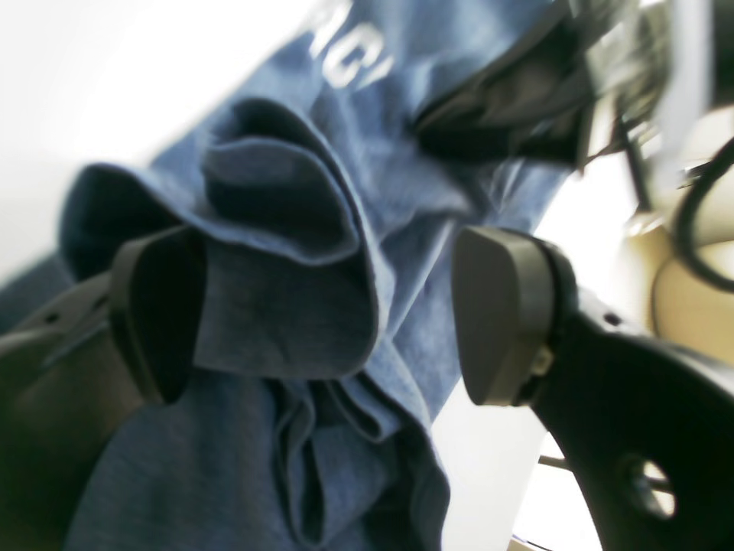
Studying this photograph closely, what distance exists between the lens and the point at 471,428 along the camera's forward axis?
0.828ft

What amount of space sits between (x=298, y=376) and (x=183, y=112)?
0.421ft

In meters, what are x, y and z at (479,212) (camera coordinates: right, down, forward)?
(0.070, -0.040, 0.270)

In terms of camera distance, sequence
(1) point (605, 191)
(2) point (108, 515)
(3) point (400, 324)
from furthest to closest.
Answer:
(1) point (605, 191), (3) point (400, 324), (2) point (108, 515)

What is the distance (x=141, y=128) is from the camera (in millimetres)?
174

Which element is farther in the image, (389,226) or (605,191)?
(605,191)

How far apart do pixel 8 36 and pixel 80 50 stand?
25 mm

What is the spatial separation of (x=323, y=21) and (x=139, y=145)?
12.3cm

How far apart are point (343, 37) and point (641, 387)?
0.742 feet

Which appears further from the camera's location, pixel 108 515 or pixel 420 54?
pixel 420 54

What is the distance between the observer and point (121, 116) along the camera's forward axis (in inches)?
6.70

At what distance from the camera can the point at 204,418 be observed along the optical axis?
15.1 centimetres

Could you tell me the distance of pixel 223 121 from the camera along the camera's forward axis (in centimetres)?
19.1

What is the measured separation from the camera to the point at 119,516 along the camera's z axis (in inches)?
5.30

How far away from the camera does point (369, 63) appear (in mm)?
224

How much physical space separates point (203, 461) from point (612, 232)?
380 mm

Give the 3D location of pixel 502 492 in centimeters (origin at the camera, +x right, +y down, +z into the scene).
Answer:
(8.3, 13.3, 25.9)

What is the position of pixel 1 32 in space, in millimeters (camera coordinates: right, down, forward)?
(-144, -96, 152)

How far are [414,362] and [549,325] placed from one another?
16.1 centimetres

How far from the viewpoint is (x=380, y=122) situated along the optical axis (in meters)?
0.214

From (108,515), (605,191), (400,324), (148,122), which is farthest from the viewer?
(605,191)

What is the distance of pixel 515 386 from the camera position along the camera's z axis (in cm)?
8.3
